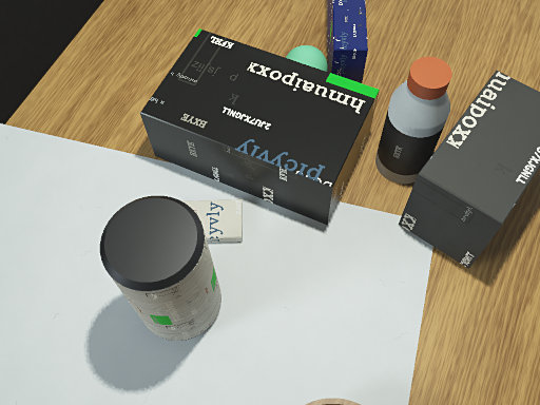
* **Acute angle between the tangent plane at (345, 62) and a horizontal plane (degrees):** 90
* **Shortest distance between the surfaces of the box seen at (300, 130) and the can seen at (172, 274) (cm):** 7.9
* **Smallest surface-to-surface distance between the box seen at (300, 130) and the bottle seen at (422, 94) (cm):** 1.3
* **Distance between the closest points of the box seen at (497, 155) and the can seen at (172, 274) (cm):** 16.1
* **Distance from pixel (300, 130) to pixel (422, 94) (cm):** 9.9
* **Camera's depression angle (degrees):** 62
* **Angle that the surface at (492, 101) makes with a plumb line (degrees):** 90
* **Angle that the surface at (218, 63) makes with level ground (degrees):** 0
